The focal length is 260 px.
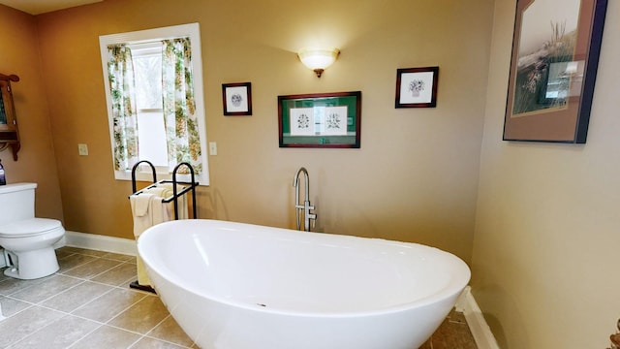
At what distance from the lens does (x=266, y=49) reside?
2.10 meters

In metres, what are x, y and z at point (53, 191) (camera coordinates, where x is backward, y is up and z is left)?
(-2.91, -0.19, 2.81)

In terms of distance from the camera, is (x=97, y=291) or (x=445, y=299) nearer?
(x=445, y=299)

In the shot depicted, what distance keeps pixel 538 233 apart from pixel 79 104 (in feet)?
12.4

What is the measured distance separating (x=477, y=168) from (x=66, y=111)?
384 centimetres

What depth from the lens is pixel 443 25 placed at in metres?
1.75

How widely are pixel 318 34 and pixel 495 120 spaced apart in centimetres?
133

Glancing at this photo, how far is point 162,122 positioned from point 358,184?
76.7 inches

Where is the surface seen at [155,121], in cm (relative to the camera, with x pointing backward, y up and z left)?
(-255, 51, 149)

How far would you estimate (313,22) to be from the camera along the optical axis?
196cm

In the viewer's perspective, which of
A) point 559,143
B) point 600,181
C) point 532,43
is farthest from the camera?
point 532,43

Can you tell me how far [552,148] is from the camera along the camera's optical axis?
1.03 m

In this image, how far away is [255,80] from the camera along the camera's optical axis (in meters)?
2.16

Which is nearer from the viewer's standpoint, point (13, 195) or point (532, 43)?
point (532, 43)

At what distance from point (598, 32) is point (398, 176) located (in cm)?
127

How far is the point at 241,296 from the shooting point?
71.3 inches

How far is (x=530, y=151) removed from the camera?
119cm

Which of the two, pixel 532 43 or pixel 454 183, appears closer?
pixel 532 43

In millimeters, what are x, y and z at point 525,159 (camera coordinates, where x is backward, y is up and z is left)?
(-1234, 70, -1006)

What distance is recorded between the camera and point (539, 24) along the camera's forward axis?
111cm

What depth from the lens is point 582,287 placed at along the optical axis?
0.85 m

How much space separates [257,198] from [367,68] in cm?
137

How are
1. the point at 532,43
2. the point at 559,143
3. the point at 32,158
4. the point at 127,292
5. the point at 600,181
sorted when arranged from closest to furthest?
1. the point at 600,181
2. the point at 559,143
3. the point at 532,43
4. the point at 127,292
5. the point at 32,158
